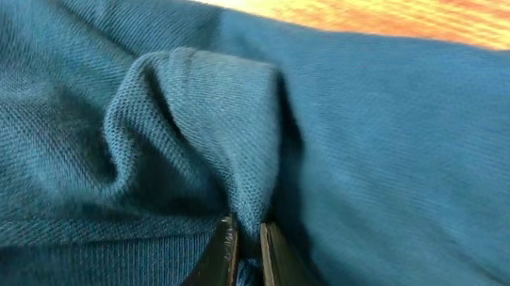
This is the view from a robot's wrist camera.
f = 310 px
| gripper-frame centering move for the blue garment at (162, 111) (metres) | 0.033 to the left, 0.028 up |
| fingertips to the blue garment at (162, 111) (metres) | 0.051 |
